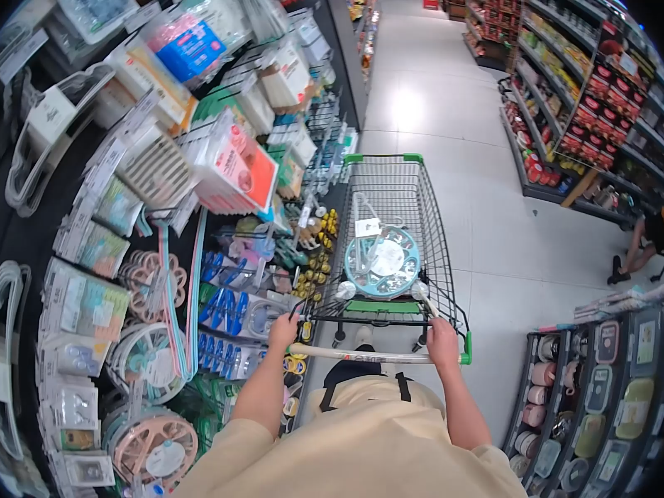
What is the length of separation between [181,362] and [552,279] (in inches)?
87.91

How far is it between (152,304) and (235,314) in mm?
463

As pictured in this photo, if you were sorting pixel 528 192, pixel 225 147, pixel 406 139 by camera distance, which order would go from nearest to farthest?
pixel 225 147, pixel 528 192, pixel 406 139

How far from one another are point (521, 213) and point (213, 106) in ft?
6.824

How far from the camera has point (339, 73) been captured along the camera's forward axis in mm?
1460

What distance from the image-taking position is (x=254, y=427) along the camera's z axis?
0.306 meters

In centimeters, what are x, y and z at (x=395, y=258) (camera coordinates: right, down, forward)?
(29.0, 4.3, 113.4)

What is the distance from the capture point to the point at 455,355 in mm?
521

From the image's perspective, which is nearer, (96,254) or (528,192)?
(96,254)

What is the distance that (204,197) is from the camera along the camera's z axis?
75.9 cm

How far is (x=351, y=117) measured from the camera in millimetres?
1805

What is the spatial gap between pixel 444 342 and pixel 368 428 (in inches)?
11.56

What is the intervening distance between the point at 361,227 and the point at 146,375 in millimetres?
1090

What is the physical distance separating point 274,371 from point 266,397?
103mm

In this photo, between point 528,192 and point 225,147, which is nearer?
point 225,147

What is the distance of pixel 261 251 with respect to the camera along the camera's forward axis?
1.087 metres

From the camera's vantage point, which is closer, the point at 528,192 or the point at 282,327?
the point at 282,327

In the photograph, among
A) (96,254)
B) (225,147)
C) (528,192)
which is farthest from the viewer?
(528,192)

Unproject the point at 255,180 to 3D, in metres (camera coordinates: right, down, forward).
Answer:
(-0.234, -0.213, 0.745)

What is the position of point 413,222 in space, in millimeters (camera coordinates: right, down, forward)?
(415, -138, 1244)

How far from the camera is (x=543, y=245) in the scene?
57.02 inches

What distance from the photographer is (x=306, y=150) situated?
3.821 feet

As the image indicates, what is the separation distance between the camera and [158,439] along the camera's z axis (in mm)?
469
